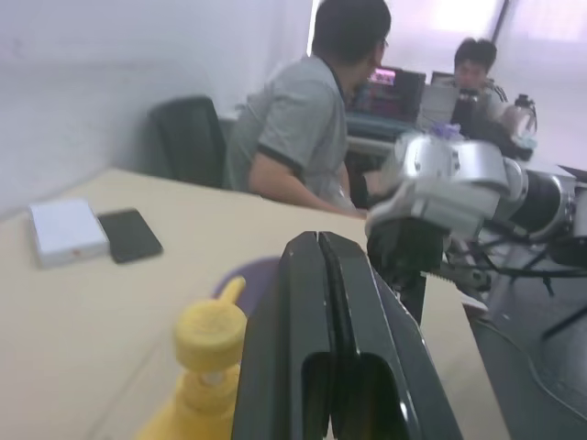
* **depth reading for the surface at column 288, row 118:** 846 mm.
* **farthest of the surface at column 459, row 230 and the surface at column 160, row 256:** The surface at column 160, row 256.
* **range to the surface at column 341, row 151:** 950 mm.
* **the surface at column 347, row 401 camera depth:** 63 mm.
